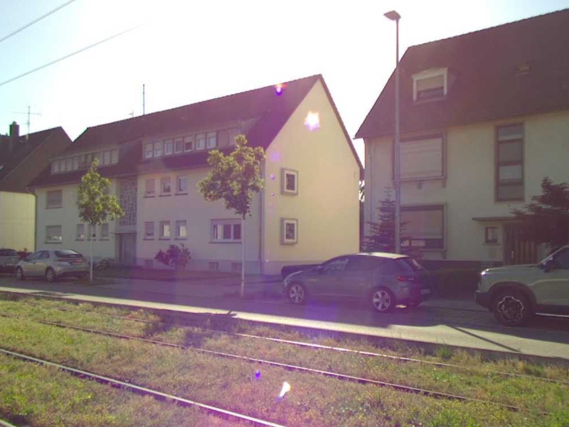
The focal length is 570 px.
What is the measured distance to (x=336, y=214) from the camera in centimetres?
3511

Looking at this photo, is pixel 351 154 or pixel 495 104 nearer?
pixel 495 104

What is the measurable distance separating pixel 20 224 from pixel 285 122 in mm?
30474

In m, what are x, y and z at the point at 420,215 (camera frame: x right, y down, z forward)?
(5.64, 0.10, 23.81)

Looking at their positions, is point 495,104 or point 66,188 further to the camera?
point 66,188

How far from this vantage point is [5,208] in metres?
48.6

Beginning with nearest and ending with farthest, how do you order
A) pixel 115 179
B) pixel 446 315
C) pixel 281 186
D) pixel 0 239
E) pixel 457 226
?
pixel 446 315 → pixel 457 226 → pixel 281 186 → pixel 115 179 → pixel 0 239

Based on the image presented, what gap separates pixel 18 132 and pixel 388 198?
4364 cm

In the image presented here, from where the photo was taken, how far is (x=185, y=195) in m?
33.8

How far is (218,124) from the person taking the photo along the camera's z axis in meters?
34.2

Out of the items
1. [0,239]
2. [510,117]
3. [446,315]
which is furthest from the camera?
[0,239]

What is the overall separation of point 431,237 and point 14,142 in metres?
46.0

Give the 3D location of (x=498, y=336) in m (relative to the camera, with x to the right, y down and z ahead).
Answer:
(4.05, 2.27, 10.88)

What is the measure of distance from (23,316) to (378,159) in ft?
55.6

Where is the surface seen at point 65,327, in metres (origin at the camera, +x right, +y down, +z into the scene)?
(-4.30, 2.18, 10.95)

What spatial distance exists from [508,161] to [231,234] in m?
18.4

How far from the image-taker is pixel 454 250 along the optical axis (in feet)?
75.6

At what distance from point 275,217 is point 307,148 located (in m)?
5.05

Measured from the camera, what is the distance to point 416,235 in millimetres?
23847

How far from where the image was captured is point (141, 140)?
36.6 metres

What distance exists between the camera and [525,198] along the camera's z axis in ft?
70.4

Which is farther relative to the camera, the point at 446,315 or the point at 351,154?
the point at 351,154

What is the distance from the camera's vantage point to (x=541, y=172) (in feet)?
69.4
